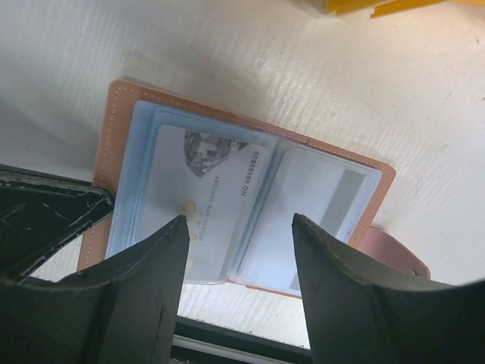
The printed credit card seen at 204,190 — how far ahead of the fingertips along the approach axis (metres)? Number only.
0.011
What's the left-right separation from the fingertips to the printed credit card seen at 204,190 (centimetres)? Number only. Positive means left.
1.8
